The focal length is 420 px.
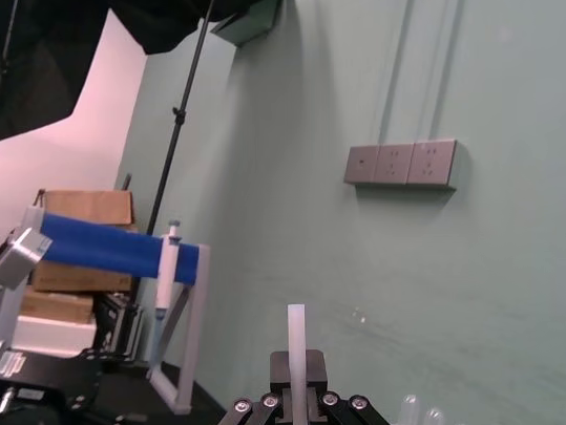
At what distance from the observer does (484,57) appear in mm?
804

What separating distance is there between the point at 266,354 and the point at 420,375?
1.509ft

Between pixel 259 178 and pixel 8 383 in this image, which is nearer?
pixel 8 383

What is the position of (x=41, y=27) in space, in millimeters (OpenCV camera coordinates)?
(-685, -525, 1147)

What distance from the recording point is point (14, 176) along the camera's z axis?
232.2cm

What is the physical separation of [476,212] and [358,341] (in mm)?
357

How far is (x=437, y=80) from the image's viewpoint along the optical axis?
878mm

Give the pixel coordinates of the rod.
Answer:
(296, 353)

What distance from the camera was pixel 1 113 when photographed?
3.652 ft

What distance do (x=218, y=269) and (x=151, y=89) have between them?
1546 millimetres

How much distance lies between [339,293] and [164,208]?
45.69 inches

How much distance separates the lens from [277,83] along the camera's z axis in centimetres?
136.2

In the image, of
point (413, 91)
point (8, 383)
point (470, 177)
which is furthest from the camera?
point (413, 91)

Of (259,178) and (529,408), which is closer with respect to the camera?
(529,408)

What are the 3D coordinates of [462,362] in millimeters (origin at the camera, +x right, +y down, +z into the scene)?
(305, 256, 706)

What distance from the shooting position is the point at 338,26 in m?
1.179

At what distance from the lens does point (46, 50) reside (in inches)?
45.76

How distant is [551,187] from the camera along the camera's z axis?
66.4 centimetres
